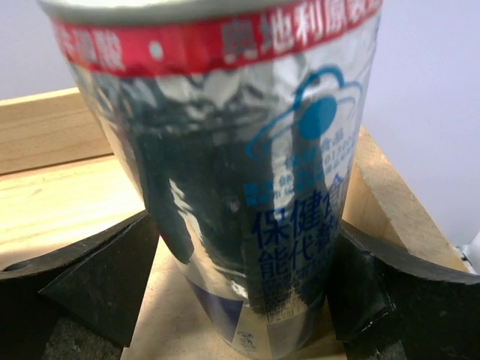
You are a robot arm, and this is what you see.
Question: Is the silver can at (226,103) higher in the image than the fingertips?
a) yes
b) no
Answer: a

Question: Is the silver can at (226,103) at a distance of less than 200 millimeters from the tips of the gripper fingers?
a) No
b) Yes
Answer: b

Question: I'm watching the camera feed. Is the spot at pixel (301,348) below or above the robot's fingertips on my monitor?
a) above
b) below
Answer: b

